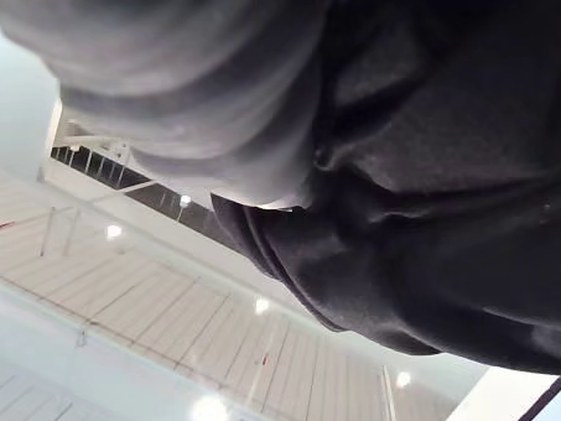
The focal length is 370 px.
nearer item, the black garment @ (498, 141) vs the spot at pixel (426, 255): the black garment @ (498, 141)
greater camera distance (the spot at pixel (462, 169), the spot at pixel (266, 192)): the spot at pixel (266, 192)
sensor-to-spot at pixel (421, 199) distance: 8.0 centimetres
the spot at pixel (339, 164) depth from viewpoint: 8.6 centimetres
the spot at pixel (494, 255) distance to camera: 7.5 centimetres
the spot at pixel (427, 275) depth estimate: 8.6 centimetres
